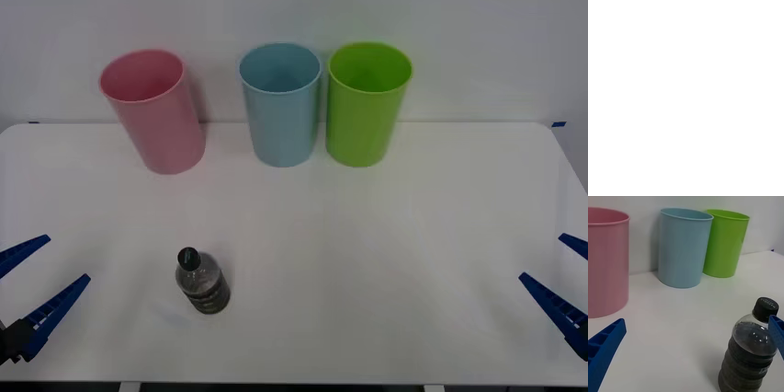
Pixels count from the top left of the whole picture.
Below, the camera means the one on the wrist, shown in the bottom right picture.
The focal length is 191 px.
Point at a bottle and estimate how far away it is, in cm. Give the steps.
Location: (747, 355)
Endpoints: (728, 343), (773, 357)
Apparent size = sqrt((773 - 728)**2 + (357 - 343)**2) = 47 px
Real size ~ 6.5 cm
Depth = focal length * real size / apparent size = 191 * 6.5 / 47 = 26.4 cm
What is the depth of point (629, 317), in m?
0.456
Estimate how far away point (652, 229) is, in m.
0.614
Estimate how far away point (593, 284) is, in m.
0.397
